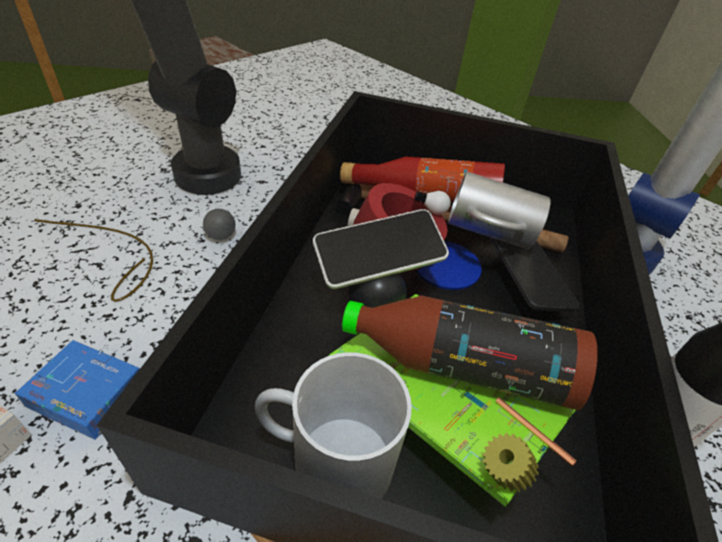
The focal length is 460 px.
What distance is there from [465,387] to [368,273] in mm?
153

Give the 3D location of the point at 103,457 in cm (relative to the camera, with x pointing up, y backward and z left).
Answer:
(-16.5, -40.5, 22.9)

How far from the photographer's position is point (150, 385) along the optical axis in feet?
1.090

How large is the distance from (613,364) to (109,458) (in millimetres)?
486

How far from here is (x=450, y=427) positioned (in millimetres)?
388

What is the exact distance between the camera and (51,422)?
424mm

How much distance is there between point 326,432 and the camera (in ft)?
1.417

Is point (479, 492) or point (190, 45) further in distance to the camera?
point (190, 45)

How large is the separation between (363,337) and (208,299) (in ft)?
0.525

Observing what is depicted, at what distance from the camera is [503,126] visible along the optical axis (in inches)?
27.08

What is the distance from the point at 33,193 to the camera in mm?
666

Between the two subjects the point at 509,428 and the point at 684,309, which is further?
the point at 684,309

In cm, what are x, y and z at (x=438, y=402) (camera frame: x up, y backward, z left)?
(-11.7, -40.8, -6.9)

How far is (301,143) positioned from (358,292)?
0.433 m

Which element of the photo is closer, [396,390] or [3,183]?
[396,390]

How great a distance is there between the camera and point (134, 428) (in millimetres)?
304

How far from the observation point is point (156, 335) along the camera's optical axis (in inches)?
19.84
